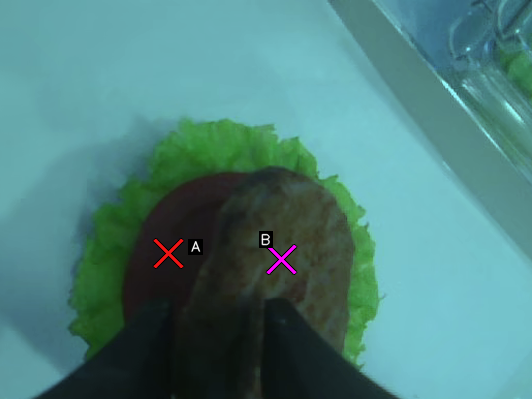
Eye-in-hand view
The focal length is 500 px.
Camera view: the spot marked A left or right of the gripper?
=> Left
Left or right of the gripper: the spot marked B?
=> Right
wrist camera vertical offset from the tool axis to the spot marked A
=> 0.007 m up
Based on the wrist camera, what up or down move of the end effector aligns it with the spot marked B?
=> 0.023 m up
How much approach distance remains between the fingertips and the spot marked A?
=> 0.052 m
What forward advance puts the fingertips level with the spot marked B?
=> 0.013 m
